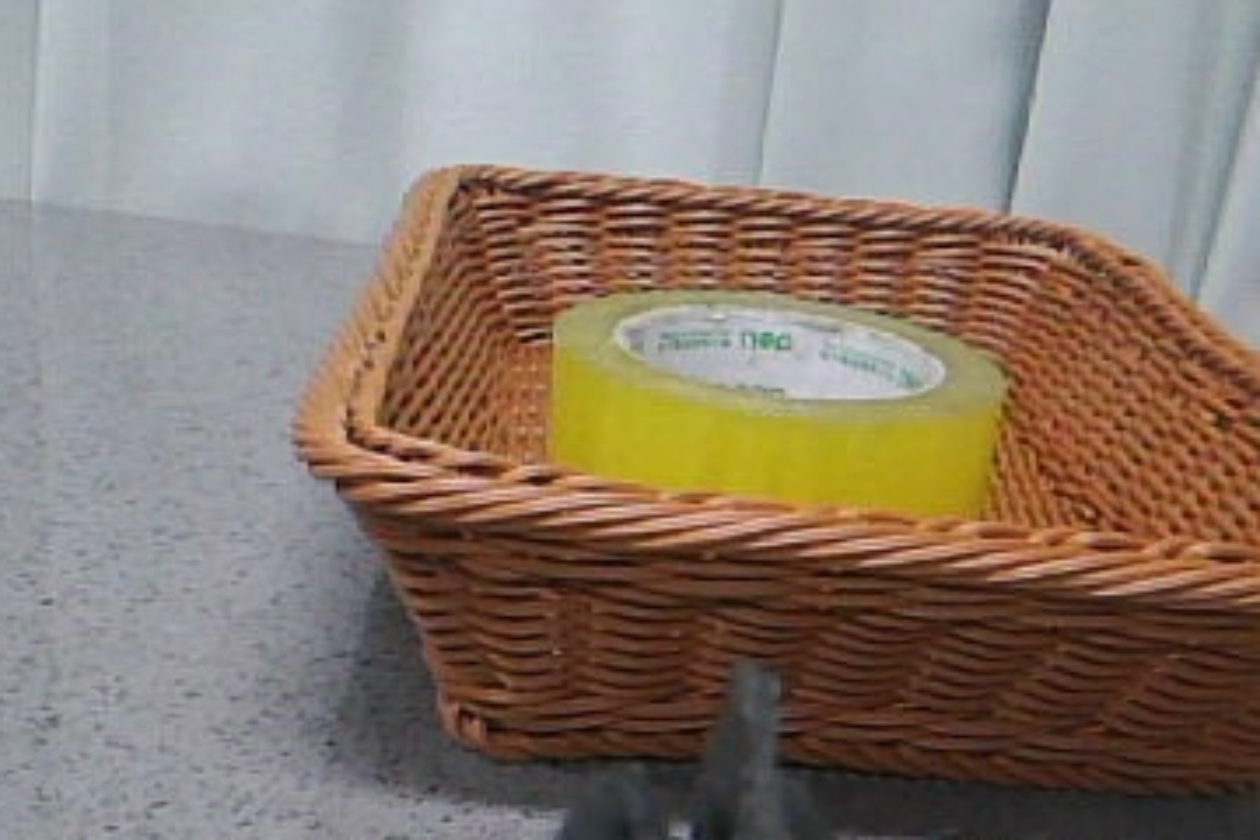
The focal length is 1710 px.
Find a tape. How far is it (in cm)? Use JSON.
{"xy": [631, 383], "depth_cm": 37.9}
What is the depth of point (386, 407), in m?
0.34
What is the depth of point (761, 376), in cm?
44.8
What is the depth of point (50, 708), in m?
0.34
